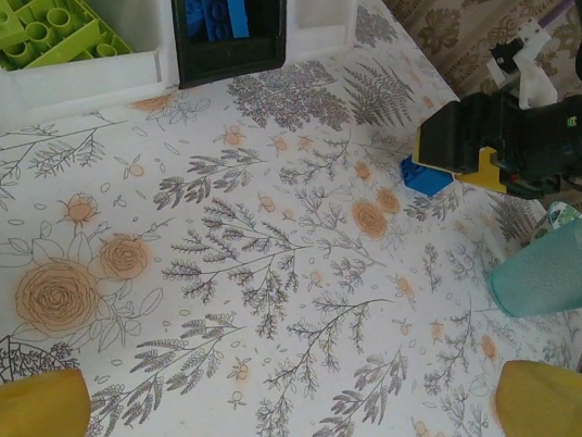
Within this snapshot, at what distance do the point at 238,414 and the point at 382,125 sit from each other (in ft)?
1.16

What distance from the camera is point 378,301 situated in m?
0.34

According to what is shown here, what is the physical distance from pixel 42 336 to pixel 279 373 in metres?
0.14

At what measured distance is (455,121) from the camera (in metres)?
0.36

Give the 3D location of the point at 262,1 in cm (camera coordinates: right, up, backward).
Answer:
(-2.5, 18.4, -36.4)

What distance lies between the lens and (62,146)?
0.26 m

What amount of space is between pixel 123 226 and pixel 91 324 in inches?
2.49

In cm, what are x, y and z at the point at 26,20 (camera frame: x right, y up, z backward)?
(-16.2, 12.1, -25.7)

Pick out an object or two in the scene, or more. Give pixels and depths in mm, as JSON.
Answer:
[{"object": "teal cup", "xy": [557, 275], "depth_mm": 374}, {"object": "blue lego", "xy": [428, 177], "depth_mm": 434}]

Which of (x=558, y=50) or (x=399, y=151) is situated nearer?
(x=399, y=151)

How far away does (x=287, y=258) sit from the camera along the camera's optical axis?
12.38 inches

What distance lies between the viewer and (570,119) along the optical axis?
31.4 centimetres

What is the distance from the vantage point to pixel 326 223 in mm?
355

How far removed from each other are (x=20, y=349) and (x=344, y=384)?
0.644 feet

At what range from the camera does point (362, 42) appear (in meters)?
0.56

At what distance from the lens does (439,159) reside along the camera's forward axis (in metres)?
0.36

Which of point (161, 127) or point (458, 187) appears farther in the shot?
point (458, 187)

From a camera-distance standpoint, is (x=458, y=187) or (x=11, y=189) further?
(x=458, y=187)
